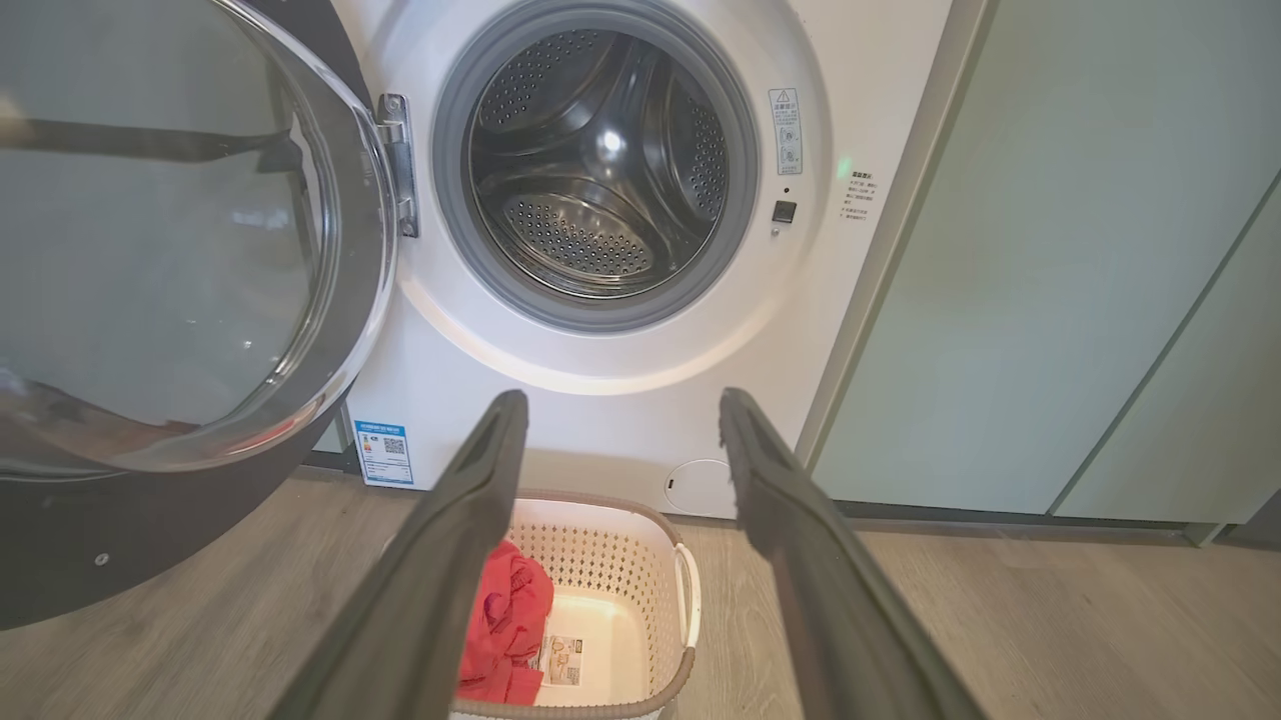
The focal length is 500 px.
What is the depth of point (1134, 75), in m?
0.46
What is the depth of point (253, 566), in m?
0.61
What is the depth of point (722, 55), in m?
0.46
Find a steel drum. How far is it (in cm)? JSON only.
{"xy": [600, 171], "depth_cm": 51.1}
